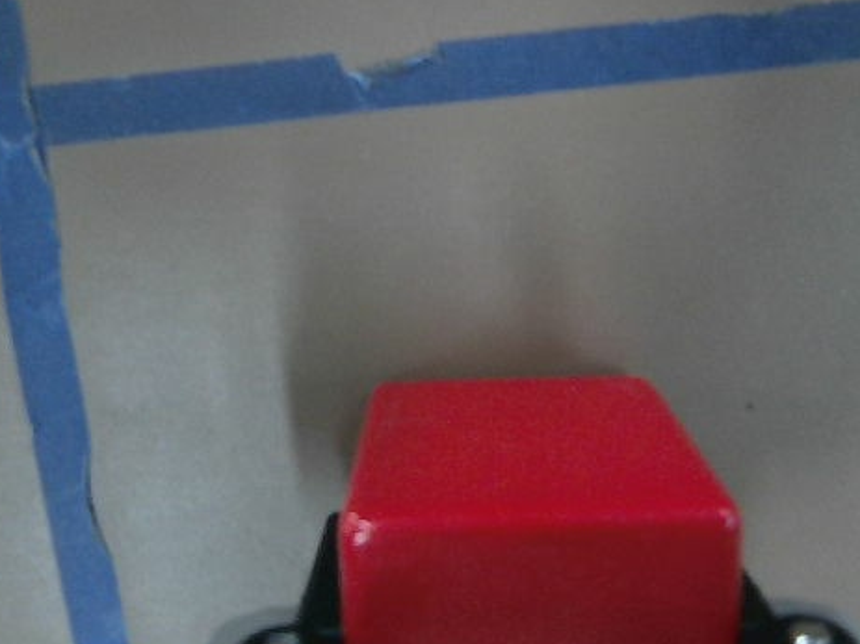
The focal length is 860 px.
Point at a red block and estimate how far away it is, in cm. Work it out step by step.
Pixel: (541, 533)
Endpoints: (340, 533), (738, 533)
Apparent size = 738 − 340 = 398 px
True size ≈ 5.0 cm
Distance = focal length × true size / apparent size = 860 × 5.0 / 398 = 10.8 cm
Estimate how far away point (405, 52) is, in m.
0.140
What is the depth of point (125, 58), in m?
0.139
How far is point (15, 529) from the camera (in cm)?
15.2
